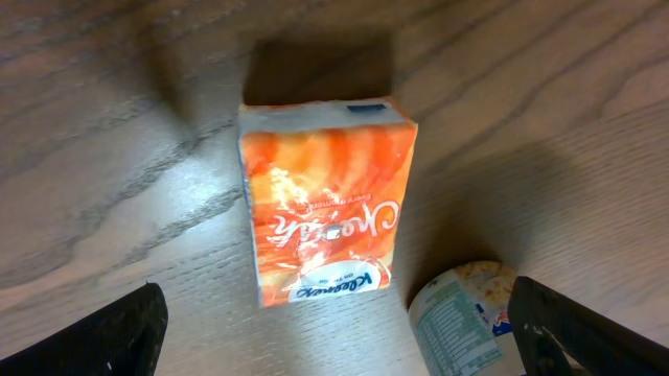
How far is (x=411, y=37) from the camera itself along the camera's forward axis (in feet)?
0.36

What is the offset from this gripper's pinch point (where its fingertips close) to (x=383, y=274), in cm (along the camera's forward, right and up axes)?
(2.7, 1.9, 0.3)

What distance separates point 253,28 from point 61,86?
0.06m

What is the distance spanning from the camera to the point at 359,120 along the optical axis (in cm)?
9.9

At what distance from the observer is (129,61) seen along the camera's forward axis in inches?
3.84

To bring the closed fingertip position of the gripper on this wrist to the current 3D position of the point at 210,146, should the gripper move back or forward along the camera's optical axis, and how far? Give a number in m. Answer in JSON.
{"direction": "forward", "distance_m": 0.022}

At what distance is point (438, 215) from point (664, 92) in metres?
0.10

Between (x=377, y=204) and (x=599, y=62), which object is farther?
(x=599, y=62)

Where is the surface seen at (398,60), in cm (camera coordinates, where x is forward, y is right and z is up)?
(11.2, 2.2, 4.2)

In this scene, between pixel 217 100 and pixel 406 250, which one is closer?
pixel 217 100

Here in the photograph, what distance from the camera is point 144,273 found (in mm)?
143

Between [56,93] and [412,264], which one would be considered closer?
[56,93]

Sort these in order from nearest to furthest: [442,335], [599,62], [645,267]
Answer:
[599,62] < [442,335] < [645,267]

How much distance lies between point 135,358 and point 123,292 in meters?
0.08

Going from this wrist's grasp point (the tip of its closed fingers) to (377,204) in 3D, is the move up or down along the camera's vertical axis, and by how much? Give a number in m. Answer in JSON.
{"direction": "up", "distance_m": 0.029}

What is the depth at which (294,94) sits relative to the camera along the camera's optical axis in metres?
0.11

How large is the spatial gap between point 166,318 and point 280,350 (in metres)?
0.11

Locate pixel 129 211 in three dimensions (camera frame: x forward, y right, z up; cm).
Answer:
(12.5, -7.5, -0.9)

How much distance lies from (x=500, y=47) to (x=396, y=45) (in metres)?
0.04

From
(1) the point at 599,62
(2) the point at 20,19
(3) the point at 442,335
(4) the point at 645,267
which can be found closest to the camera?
(2) the point at 20,19

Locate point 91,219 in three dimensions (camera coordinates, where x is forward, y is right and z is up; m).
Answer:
(0.124, -0.089, -0.012)

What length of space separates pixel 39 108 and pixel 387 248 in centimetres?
11.6

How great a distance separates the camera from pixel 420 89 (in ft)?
0.39

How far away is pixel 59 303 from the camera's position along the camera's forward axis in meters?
0.14

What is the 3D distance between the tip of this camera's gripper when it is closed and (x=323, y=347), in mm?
121

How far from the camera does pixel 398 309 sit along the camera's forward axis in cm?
19.2

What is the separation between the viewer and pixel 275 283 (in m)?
0.11
